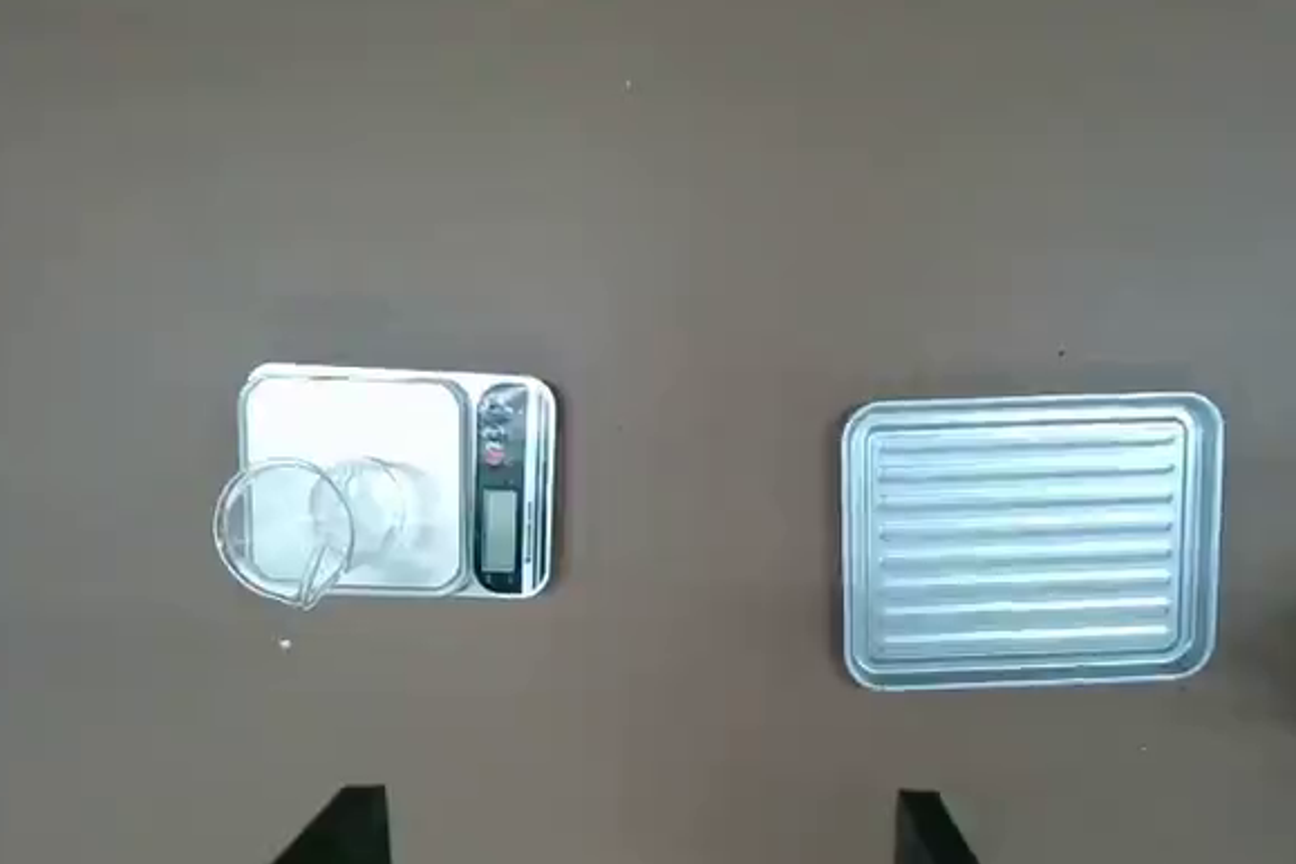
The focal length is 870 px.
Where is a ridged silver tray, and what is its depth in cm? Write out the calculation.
Pixel: (1035, 538)
Opposite edges: (844, 546), (1218, 537)
Size in pixels = √((1218 − 844)² + (546 − 537)²) = 374 px
Physical size ≈ 25.6 cm
Depth = focal length × physical size ÷ size in pixels = 870 × 25.6 ÷ 374 = 59.6 cm
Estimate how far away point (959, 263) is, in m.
0.575
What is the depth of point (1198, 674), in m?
0.610
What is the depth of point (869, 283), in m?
0.577
